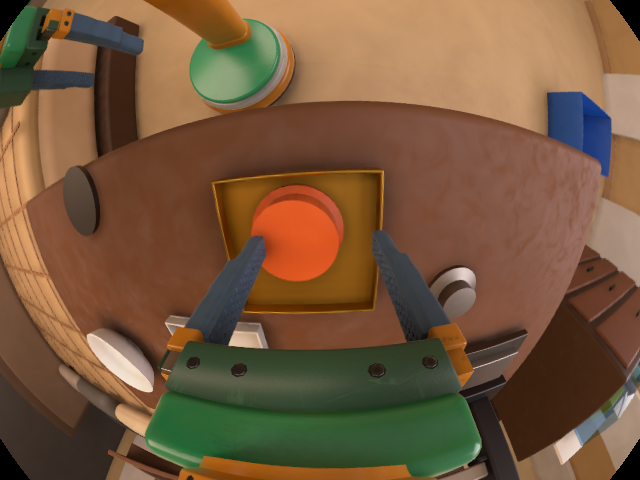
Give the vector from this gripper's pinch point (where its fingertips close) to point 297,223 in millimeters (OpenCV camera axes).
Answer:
(-15, -14, -5)

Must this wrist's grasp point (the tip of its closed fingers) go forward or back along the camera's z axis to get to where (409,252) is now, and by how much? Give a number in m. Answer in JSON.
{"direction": "forward", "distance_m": 0.049}

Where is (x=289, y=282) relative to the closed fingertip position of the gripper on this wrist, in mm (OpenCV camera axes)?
(-29, 40, 56)

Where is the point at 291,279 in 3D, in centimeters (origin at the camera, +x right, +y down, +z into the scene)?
(-2.4, 3.3, 18.4)

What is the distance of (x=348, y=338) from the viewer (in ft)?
0.89

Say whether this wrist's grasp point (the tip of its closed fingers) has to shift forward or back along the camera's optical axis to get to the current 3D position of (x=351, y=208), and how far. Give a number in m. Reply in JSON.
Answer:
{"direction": "forward", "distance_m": 0.023}

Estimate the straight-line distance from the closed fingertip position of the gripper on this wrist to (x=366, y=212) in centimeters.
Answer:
5.5

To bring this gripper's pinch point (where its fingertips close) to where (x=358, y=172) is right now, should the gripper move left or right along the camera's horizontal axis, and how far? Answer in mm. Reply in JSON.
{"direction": "right", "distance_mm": 31}

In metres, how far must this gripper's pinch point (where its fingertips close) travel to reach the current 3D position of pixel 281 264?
0.04

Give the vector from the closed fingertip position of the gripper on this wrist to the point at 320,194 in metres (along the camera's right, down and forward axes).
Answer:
(0.002, -0.039, 0.011)

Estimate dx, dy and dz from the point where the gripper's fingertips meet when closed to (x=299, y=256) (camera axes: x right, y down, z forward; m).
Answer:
(-0.014, 0.010, 0.005)

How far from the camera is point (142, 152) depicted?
174 millimetres

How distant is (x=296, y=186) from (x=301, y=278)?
75 millimetres

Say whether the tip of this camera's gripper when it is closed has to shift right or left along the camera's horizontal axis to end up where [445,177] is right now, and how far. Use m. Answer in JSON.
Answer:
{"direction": "right", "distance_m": 0.119}

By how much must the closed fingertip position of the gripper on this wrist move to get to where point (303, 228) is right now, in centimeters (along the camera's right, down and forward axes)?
(-1.1, -1.1, -0.4)

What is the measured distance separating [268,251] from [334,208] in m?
0.06

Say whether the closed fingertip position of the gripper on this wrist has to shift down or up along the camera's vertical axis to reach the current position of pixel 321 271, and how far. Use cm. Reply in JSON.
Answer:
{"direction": "down", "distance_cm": 2.3}

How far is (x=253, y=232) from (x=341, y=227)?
7.3 cm

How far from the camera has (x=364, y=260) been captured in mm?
212

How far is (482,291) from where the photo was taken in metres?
0.24
